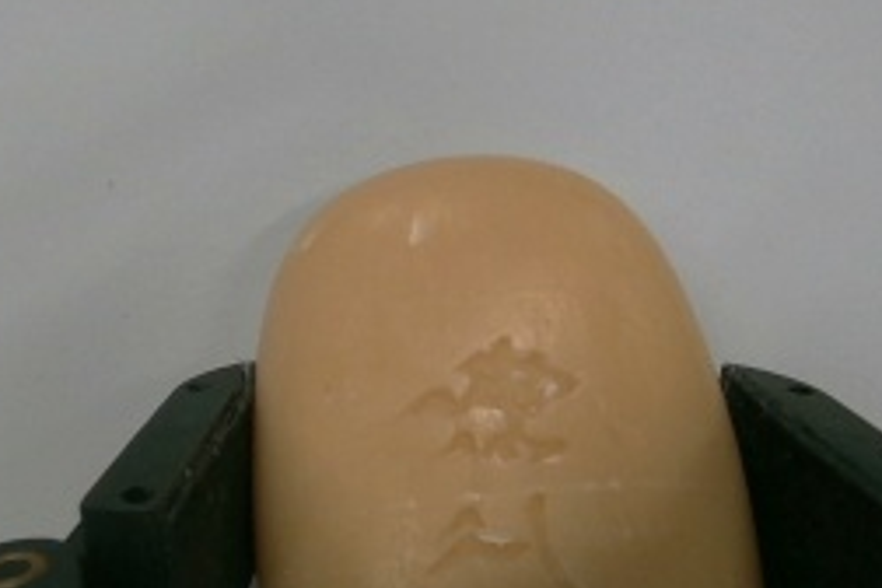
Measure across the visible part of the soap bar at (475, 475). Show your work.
Actual size ≈ 5.3 cm
Edges: (257, 475), (740, 475)
Size in pixels = 740 − 257 = 483 px
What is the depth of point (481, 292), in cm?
8.3
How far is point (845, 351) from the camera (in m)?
0.112
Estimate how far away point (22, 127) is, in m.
0.125
